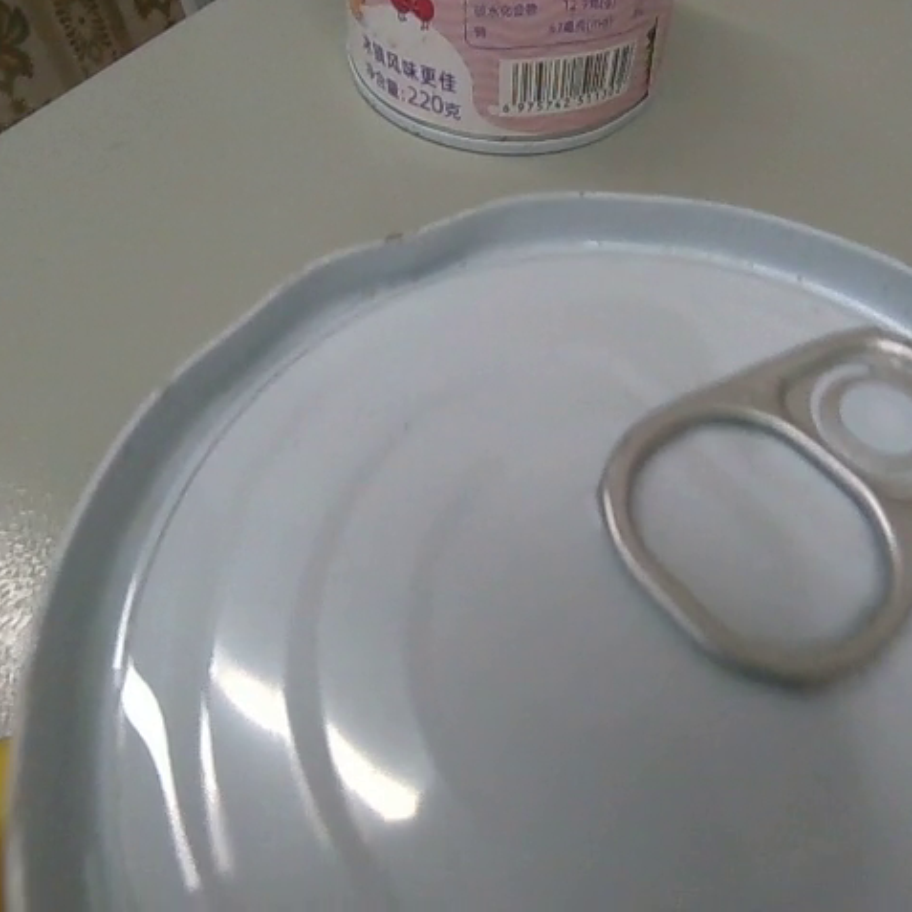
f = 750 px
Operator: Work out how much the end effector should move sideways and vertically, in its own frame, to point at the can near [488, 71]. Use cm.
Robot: 0.5 cm to the left and 7.8 cm up.
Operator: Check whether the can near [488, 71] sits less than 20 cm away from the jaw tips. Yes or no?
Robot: Yes.
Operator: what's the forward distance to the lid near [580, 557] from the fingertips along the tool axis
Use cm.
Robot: 1.7 cm.
